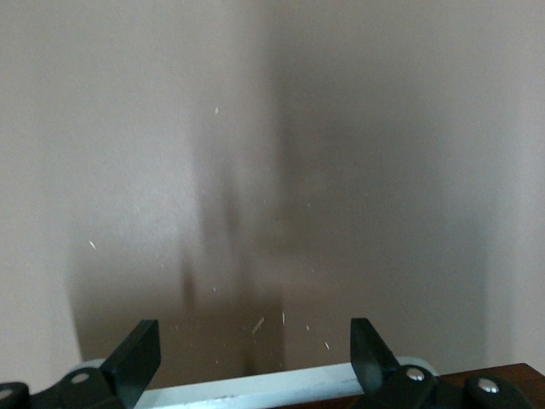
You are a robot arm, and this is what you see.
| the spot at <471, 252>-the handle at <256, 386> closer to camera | the handle at <256, 386> |
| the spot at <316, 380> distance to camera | 151 millimeters |
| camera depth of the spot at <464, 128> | 275 millimeters |
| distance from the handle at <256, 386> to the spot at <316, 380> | 27 millimeters |
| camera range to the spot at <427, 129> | 272 millimeters |
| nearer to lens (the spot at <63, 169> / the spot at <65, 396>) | the spot at <65, 396> |
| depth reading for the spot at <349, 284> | 284 millimeters |
